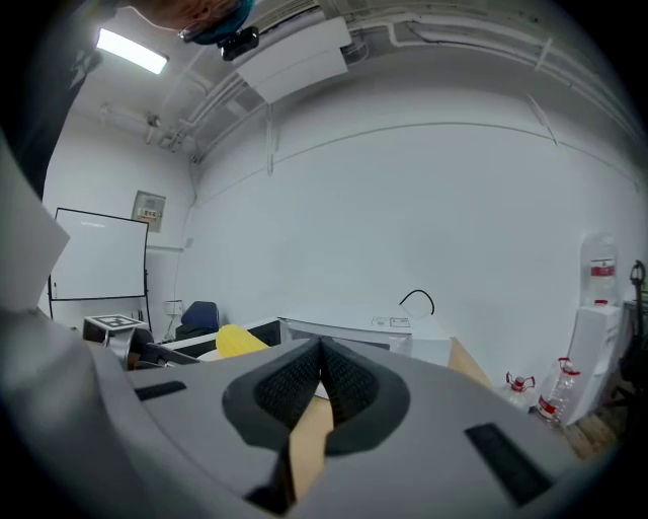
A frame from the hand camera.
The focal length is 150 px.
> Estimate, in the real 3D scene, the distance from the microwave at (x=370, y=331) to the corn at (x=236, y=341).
around 26 centimeters
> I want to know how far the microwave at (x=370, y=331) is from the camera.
around 30 centimeters
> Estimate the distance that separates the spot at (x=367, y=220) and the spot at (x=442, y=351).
around 76 centimeters
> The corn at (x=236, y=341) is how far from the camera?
around 17 centimeters
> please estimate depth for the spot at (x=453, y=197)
around 66 centimeters
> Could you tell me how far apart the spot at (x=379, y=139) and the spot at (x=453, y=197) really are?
around 61 centimeters
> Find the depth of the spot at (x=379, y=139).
around 85 centimeters
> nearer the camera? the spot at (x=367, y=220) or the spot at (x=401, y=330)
the spot at (x=401, y=330)
